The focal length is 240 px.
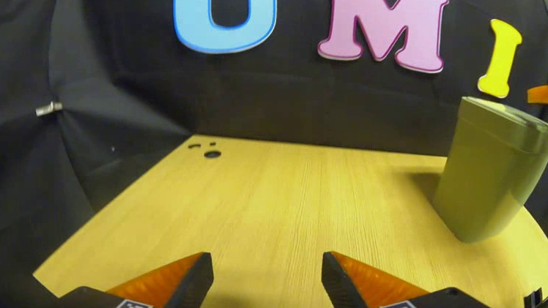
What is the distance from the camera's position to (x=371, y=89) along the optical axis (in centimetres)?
57.5

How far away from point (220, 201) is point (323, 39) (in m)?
0.507

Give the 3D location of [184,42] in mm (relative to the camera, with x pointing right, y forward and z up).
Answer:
(-243, 547, 350)

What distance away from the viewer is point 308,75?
1.910ft

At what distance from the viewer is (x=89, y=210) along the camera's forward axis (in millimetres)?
600

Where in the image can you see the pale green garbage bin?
(489, 180)

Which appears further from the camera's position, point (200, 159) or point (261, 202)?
point (200, 159)

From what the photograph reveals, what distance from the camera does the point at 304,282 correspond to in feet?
0.996

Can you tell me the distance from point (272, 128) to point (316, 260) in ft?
1.498

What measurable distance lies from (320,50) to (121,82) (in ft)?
2.063

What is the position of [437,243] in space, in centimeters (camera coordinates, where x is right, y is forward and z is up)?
(32.6, 34.9, -20.1)

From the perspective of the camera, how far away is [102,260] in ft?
0.946

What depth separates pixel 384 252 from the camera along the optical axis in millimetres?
350

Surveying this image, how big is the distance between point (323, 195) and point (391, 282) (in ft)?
1.370

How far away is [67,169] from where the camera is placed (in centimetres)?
53.2

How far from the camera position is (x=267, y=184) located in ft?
1.805

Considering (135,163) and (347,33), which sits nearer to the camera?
(347,33)

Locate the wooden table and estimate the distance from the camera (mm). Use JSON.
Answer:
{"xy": [294, 213], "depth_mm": 459}

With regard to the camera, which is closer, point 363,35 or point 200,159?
point 363,35
